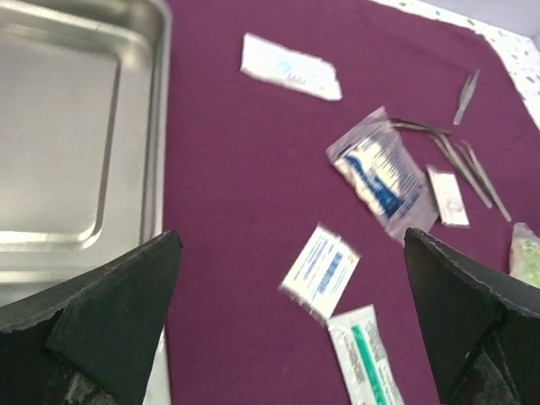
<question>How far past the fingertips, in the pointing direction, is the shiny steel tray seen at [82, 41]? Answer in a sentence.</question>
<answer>Looking down the gripper's axis, the fingertips are behind the shiny steel tray by 21.0 cm.</answer>
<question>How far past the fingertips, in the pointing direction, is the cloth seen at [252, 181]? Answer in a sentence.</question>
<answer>Looking down the gripper's axis, the fingertips are behind the cloth by 13.1 cm.</answer>
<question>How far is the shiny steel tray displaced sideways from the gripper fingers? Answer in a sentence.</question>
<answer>In the left-right direction, the shiny steel tray is displaced from the claw by 18.2 cm left.</answer>
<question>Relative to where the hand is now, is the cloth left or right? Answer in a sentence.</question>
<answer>To bring the tool in line with the cloth, nudge it left.</answer>
